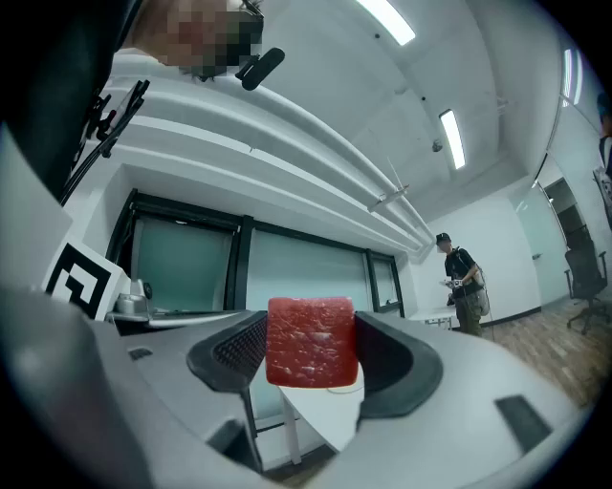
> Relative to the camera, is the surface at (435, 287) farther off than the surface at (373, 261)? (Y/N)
Y.
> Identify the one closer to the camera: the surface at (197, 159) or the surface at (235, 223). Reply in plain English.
From the camera's viewpoint, the closer of the surface at (197, 159) and the surface at (235, 223) is the surface at (197, 159).
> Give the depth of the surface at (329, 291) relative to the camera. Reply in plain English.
The distance from the camera to the surface at (329, 291) is 147 centimetres.
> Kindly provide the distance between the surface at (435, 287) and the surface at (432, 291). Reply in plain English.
Going straight from the surface at (435, 287) to the surface at (432, 291) covers 11 centimetres.
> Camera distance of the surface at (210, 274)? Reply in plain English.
In this image, the depth of the surface at (210, 274) is roughly 90 centimetres.
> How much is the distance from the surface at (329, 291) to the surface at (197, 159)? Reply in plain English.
Measured in 3D, the distance from the surface at (329, 291) to the surface at (197, 159) is 160 centimetres.
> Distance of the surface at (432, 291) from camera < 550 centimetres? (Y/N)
Y.
